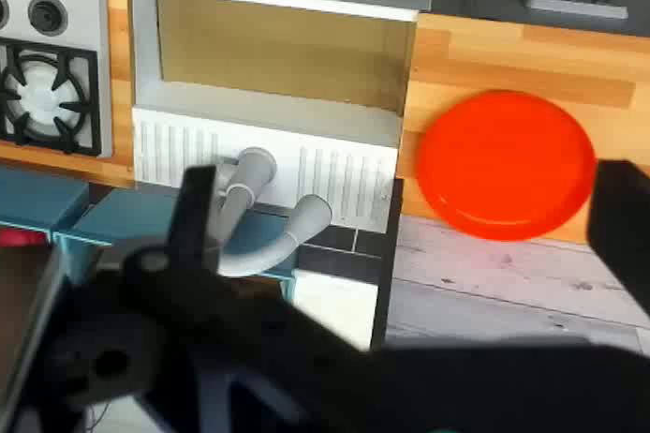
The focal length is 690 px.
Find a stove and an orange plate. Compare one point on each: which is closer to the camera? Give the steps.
Stove: at (1, 64), depth ~ 88.4 cm
Orange plate: at (506, 164), depth ~ 76.7 cm
Comparison: 76.7 < 88.4
Closer: orange plate
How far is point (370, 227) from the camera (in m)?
0.856
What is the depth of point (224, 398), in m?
0.095
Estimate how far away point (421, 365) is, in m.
0.088
